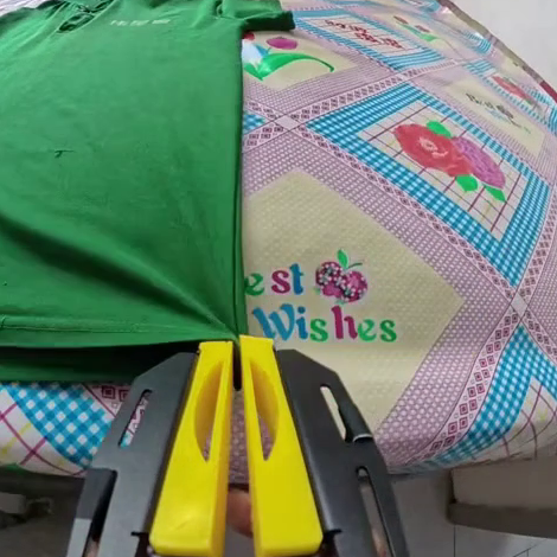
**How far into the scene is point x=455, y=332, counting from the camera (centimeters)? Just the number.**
24.5

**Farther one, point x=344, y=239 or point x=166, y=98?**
point x=166, y=98

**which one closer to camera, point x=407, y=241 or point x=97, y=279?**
point x=97, y=279

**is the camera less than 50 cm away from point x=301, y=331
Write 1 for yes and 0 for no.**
1

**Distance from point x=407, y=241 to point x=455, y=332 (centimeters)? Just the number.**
8.3

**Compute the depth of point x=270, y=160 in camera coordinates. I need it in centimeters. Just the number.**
28.3

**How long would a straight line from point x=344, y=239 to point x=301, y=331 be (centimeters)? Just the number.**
8.1

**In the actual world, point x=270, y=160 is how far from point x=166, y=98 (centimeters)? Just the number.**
13.1

